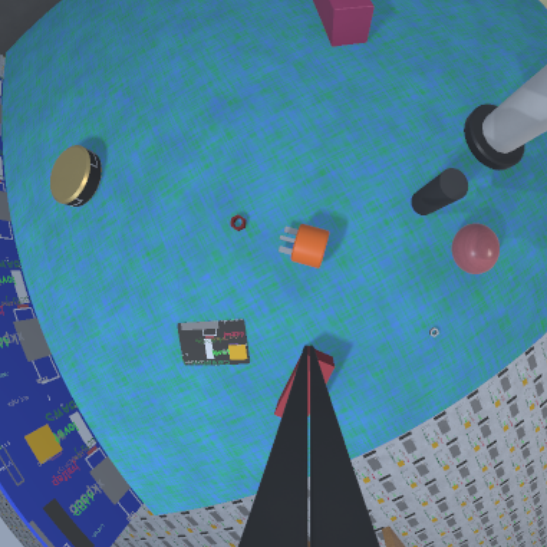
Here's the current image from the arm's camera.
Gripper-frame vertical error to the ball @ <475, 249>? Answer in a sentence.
The up/down move of the end effector in its own frame that lines it up with the ball @ <475, 249> is 0.002 m up.
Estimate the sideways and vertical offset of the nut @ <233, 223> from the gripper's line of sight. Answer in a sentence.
To point right at the nut @ <233, 223>, I need to shift 0.084 m to the left and 0.009 m up.
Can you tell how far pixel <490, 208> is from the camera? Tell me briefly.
Along the camera's viewing axis, pixel <490, 208> is 0.335 m out.
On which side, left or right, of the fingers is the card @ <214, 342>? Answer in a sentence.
In the photo, the card @ <214, 342> is found to the left of the gripper.
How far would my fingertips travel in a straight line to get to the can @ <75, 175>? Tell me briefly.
The can @ <75, 175> sits 0.385 m from the gripper's fingertips.
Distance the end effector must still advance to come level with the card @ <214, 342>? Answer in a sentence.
Measured along the approach axis, the fingertips are short of the card @ <214, 342> by 0.155 m.
